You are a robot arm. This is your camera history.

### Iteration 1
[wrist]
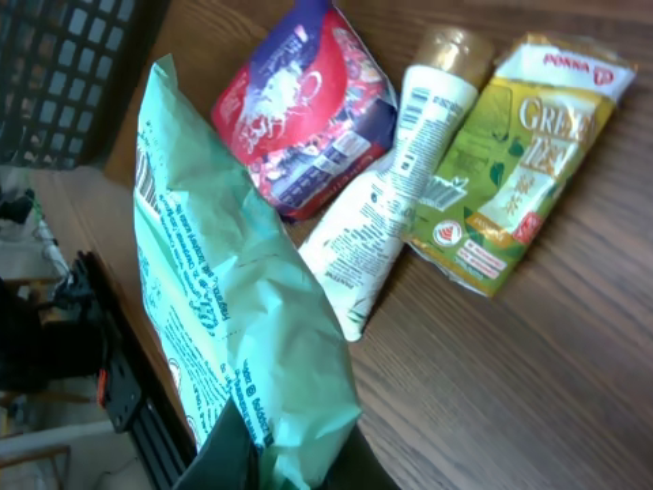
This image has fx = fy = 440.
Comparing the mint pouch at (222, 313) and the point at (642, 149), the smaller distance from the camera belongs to the mint pouch at (222, 313).
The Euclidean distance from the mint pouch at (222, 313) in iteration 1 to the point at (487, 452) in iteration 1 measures 24.9cm.

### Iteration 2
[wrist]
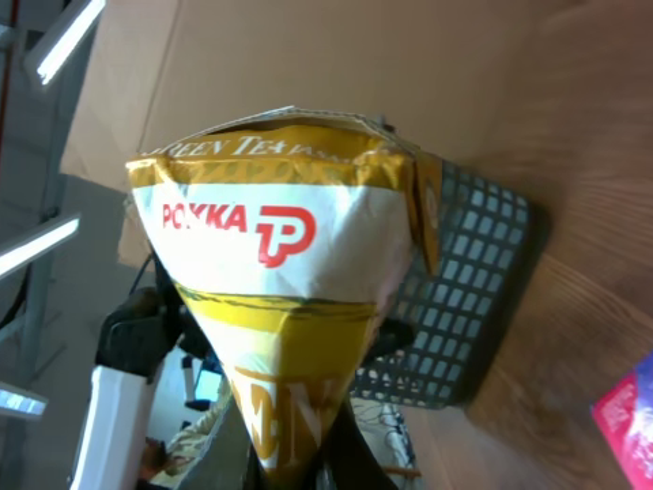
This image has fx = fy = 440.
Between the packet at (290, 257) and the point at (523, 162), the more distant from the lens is the point at (523, 162).
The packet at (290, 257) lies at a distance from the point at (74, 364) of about 451.5cm.
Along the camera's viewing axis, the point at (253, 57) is 89.5cm out.
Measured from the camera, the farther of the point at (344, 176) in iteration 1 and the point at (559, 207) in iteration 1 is the point at (344, 176) in iteration 1.
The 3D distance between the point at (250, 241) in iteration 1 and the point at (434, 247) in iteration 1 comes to 17.7cm.
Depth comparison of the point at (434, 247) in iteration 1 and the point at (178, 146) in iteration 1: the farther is the point at (434, 247) in iteration 1.
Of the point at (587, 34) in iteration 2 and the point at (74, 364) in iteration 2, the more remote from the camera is the point at (74, 364) in iteration 2.
